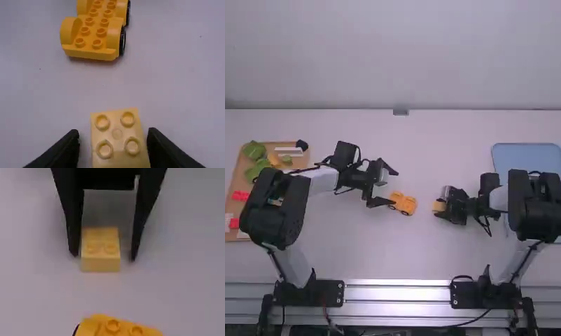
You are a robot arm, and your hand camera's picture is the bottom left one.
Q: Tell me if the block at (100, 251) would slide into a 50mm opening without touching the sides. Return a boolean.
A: true
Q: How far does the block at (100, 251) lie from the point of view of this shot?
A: 248mm
